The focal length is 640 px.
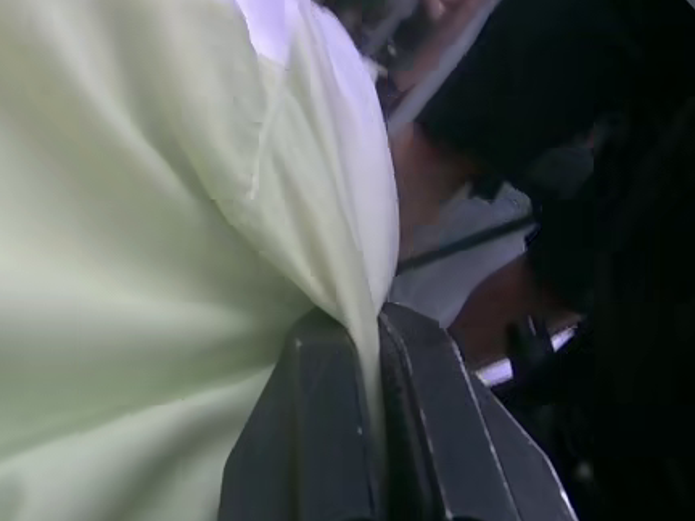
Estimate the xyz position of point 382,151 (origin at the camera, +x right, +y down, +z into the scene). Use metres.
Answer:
(0.006, -0.020, 0.118)

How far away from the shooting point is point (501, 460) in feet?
0.217

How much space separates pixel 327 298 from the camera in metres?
0.086

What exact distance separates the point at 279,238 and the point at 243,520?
41 millimetres

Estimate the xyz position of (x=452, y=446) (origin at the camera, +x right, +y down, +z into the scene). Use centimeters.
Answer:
(1.1, 1.9, 6.6)

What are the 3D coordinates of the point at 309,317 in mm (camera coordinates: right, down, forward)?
(-5, 8, 84)

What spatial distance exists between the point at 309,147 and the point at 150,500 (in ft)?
0.184

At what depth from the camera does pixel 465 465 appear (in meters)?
0.065

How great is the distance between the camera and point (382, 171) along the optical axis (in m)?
0.114

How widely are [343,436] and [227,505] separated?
14 millimetres

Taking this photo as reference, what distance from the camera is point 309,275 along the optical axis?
88mm

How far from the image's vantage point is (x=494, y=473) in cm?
6.5

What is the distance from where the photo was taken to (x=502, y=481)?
2.53 inches

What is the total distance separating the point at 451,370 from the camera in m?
0.076

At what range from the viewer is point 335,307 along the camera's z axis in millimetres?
85
